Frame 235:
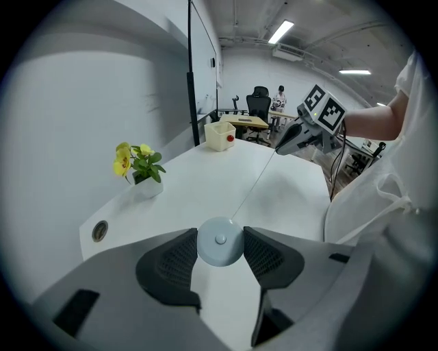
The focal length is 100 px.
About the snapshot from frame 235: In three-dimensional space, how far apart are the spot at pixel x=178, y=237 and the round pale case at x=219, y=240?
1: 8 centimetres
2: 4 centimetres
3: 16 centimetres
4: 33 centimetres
2
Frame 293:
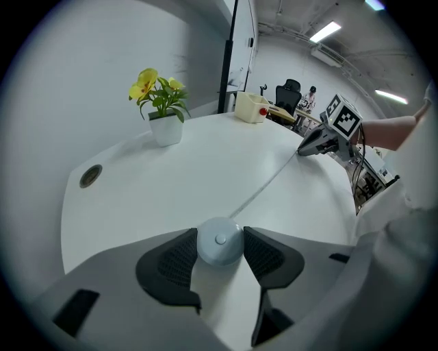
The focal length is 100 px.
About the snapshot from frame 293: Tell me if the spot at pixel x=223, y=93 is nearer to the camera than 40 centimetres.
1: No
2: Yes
1
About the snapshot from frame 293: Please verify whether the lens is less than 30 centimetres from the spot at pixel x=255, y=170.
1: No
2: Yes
2
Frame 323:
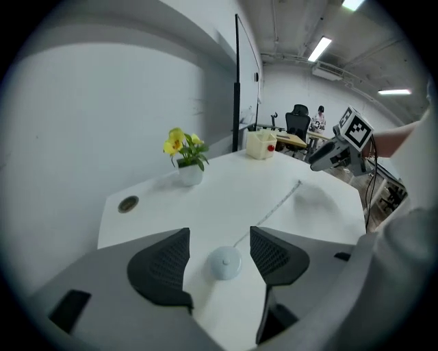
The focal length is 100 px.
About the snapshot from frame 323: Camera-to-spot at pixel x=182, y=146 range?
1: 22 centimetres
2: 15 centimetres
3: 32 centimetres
1
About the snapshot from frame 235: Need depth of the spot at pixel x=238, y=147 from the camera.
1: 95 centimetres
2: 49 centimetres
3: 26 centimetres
2
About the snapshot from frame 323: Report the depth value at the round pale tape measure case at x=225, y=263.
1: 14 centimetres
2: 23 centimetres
1
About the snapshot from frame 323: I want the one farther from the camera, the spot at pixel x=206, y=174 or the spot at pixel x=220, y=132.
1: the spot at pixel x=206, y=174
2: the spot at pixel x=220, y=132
2
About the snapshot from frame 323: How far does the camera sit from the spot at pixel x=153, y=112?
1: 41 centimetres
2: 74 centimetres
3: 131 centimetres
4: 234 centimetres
1
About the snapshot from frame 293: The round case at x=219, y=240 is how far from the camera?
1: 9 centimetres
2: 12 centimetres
1
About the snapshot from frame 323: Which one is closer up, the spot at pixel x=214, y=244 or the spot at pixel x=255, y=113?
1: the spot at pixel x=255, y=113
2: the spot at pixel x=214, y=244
2
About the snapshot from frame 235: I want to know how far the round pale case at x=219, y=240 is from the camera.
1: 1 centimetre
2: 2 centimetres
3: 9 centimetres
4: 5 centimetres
3
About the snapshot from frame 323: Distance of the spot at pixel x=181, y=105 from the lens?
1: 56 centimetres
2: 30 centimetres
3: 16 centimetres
1
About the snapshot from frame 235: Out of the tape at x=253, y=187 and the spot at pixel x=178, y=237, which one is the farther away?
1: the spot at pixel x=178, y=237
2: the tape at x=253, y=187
2
